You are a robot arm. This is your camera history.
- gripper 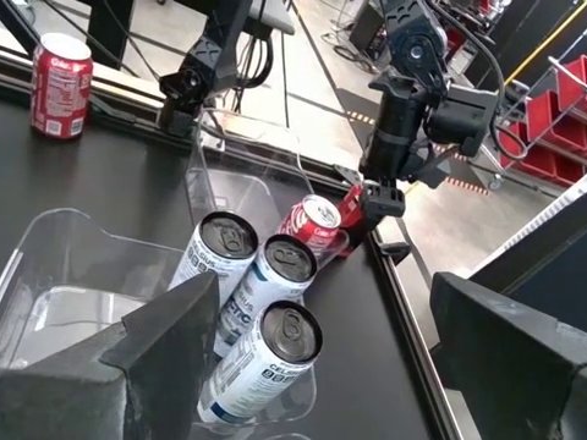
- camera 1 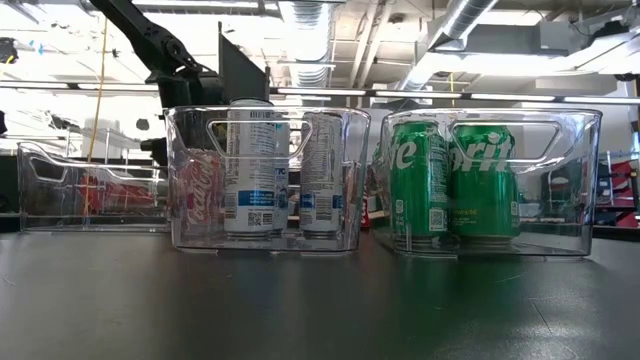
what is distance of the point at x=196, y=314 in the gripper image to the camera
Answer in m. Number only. 0.09
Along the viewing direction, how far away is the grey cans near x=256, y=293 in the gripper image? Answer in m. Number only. 0.36
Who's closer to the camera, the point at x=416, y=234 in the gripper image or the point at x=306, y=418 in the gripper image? point at x=306, y=418 in the gripper image
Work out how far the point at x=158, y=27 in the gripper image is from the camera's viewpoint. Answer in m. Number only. 2.79
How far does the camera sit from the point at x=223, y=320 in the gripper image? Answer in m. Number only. 0.40
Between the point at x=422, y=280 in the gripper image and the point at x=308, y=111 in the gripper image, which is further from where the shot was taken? point at x=308, y=111 in the gripper image
